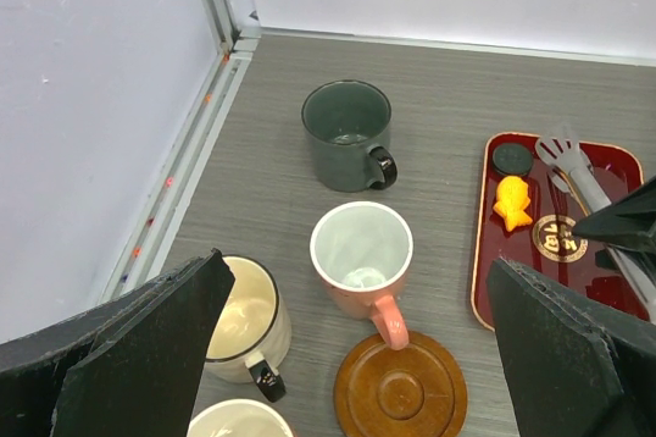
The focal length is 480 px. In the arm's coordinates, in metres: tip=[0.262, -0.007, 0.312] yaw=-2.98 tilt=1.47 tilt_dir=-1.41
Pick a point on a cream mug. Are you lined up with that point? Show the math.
Cream mug: at (242, 354)
Going straight down, the gripper lands at: (372, 433)
Offset right in the picture: about -0.093 m
Offset up in the picture: about 0.043 m
Picture right, in the arm's axes = (cos(yaw), sin(yaw)) = (cos(-2.98), sin(-2.98)) = (-0.987, -0.161)
Picture up, in the arm's axes = (-sin(yaw), cos(yaw)) = (0.161, -0.987)
Move = offset right * picture right + offset up * picture up = -0.093 * (-0.987, -0.161) + 0.043 * (0.161, -0.987) = (0.099, -0.027) m
Goal = tip + move = (0.262, -0.007) + (0.099, -0.027) = (0.361, -0.034) m
Distance to move = sqrt(0.099^2 + (-0.027)^2) = 0.103 m
Lined up (within 0.02 m)? 0.103 >= 0.02, so no
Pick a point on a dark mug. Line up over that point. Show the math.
Dark mug: at (345, 114)
Going straight down, the gripper lands at: (372, 433)
Offset right in the picture: about -0.022 m
Offset up in the picture: about 0.316 m
Picture right, in the arm's axes = (cos(yaw), sin(yaw)) = (cos(-2.98), sin(-2.98)) = (-0.987, -0.161)
Picture up, in the arm's axes = (-sin(yaw), cos(yaw)) = (0.161, -0.987)
Move = offset right * picture right + offset up * picture up = -0.022 * (-0.987, -0.161) + 0.316 * (0.161, -0.987) = (0.073, -0.308) m
Goal = tip + move = (0.262, -0.007) + (0.073, -0.308) = (0.335, -0.315) m
Distance to move = sqrt(0.073^2 + (-0.308)^2) = 0.317 m
Lined up before the move (within 0.02 m)? 0.317 >= 0.02, so no
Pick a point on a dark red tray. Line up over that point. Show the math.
Dark red tray: at (545, 247)
Going straight down, the gripper lands at: (372, 433)
Offset right in the picture: about 0.179 m
Offset up in the picture: about 0.172 m
Picture right, in the arm's axes = (cos(yaw), sin(yaw)) = (cos(-2.98), sin(-2.98)) = (-0.987, -0.161)
Picture up, in the arm's axes = (-sin(yaw), cos(yaw)) = (0.161, -0.987)
Move = offset right * picture right + offset up * picture up = 0.179 * (-0.987, -0.161) + 0.172 * (0.161, -0.987) = (-0.149, -0.199) m
Goal = tip + move = (0.262, -0.007) + (-0.149, -0.199) = (0.113, -0.206) m
Distance to move = sqrt((-0.149)^2 + (-0.199)^2) = 0.249 m
Lined up before the move (within 0.02 m)? 0.249 >= 0.02, so no
